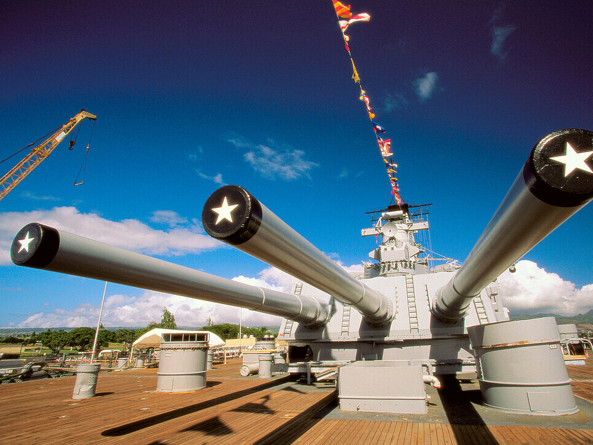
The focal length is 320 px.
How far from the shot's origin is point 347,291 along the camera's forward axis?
4075 mm

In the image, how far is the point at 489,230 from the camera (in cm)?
226

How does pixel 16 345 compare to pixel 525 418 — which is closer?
pixel 525 418

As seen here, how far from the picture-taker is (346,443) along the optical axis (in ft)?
13.2

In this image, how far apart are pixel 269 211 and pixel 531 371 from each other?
17.3ft

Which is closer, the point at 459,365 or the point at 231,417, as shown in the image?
the point at 231,417

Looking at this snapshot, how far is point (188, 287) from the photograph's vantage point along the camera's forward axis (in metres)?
3.69

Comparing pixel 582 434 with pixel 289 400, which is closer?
pixel 582 434

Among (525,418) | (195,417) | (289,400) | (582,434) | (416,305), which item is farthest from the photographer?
(416,305)

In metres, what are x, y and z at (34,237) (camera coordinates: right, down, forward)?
(-1.84, 0.11, 2.35)

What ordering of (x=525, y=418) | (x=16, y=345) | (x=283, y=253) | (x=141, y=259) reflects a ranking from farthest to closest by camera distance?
(x=16, y=345), (x=525, y=418), (x=141, y=259), (x=283, y=253)

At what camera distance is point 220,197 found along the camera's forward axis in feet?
6.82

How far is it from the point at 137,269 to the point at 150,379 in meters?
10.8

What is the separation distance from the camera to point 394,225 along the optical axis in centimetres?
1222

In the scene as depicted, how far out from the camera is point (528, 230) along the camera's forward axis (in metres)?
1.89

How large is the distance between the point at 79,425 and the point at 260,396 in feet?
11.1

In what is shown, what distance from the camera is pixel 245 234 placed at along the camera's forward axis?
1994 millimetres

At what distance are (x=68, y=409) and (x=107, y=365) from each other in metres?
15.6

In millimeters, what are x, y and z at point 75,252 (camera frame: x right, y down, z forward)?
(-1679, 231, 2535)

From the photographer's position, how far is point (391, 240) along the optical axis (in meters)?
12.0

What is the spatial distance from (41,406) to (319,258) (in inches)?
307

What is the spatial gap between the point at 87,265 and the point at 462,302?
5197 mm

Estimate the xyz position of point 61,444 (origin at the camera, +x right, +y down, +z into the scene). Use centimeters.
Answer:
(-305, 290, 433)
